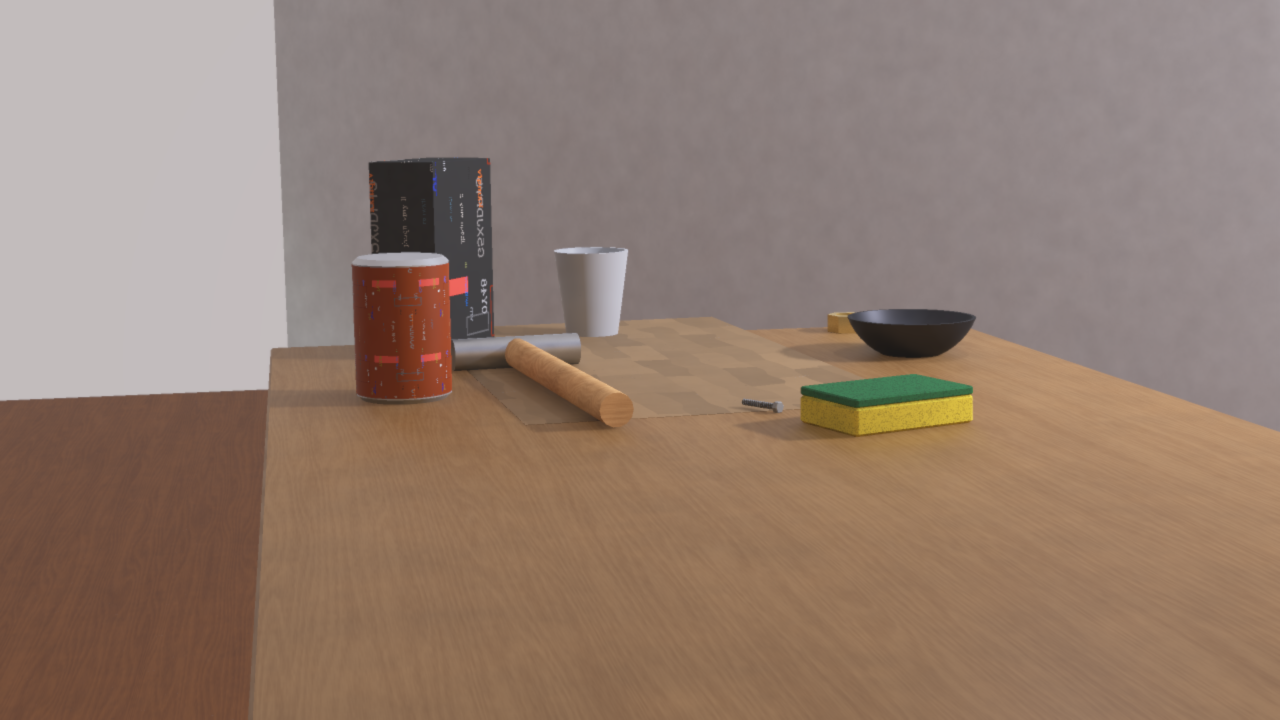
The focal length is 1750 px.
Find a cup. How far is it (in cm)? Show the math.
Pixel: (591, 288)
Edges: (591, 247), (591, 336)
Size in the image = 336 - 247 = 89 px
True size ≈ 8.7 cm
Depth = focal length · true size / size in the image = 1750 · 8.7 / 89 = 171.1 cm
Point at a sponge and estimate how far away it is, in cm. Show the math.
Pixel: (886, 404)
Edges: (801, 414), (970, 396)
Size in the image = √((970 - 801)² + (414 - 396)²) = 170 px
True size ≈ 11.9 cm
Depth = focal length · true size / size in the image = 1750 · 11.9 / 170 = 122.5 cm
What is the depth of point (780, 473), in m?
1.076
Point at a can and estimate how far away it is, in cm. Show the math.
Pixel: (402, 328)
Edges: (400, 253), (404, 404)
Size in the image = √((404 - 400)² + (404 - 253)²) = 151 px
True size ≈ 11.5 cm
Depth = focal length · true size / size in the image = 1750 · 11.5 / 151 = 133.3 cm
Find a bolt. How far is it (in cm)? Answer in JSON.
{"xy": [766, 405], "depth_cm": 128.4}
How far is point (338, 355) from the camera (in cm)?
159.0
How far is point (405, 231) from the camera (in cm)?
154.7
